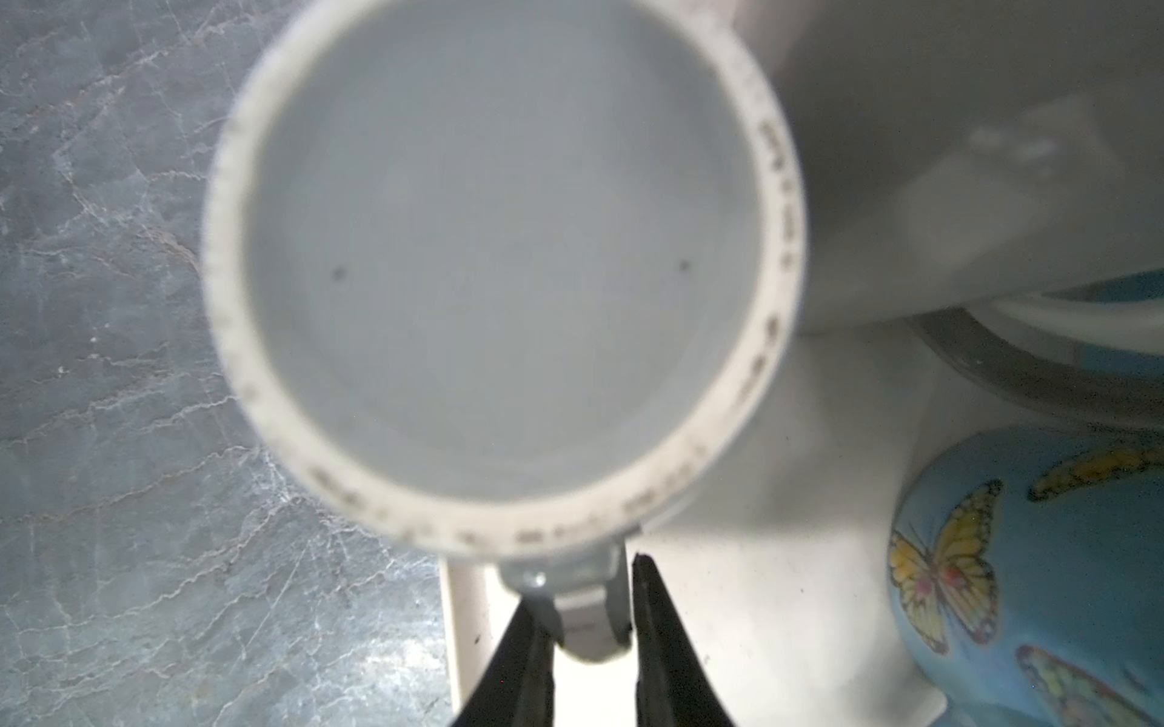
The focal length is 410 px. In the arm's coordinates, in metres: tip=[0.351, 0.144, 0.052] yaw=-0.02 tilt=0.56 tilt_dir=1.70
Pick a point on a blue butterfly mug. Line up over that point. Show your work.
Blue butterfly mug: pixel (1007, 567)
Going straight down, the gripper lands at: (602, 523)
Error right in the image ≈ 0.092 m
Error up in the image ≈ 0.005 m (as if seen from straight overhead; perspective puts the point's pixel below the landing spot)
Image right, in the arm's axes = (cos(yaw), sin(yaw)) = (cos(-0.02), sin(-0.02)) = (1.000, -0.020)
Image up, in the arm's axes = (-sin(yaw), cos(yaw)) = (0.020, 1.000)
Move = error right * image right + error up * image up = 0.092 * (1.000, -0.020) + 0.005 * (0.020, 1.000) = (0.092, 0.003) m
Goal = tip + move = (0.351, 0.144) + (0.092, 0.003) = (0.443, 0.147) m
Distance to move = sqrt(0.092^2 + 0.003^2) = 0.092 m
Lined up already (within 0.02 m)? 0.092 >= 0.02, so no
